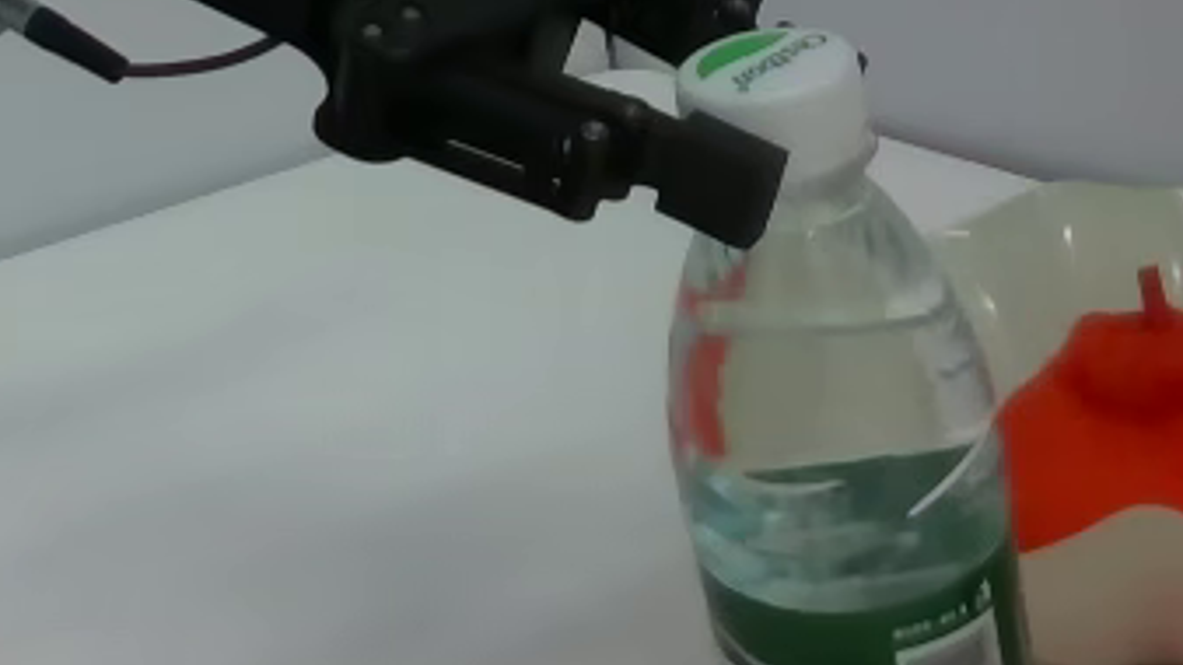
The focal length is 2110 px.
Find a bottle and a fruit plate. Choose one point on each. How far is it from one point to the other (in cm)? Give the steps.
Bottle: pixel (838, 453), depth: about 39.5 cm
Fruit plate: pixel (1149, 589), depth: about 44.8 cm
Offset in the image plane: about 8.6 cm
Depth offset = 44.8 - 39.5 = 5.3 cm
Distance = sqrt(offset in the image plane^2 + depth offset^2) = sqrt(8.6^2 + 5.3^2) = 10.1 cm
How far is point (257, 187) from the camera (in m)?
0.983
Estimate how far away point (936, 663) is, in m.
0.399
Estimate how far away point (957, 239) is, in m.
0.620
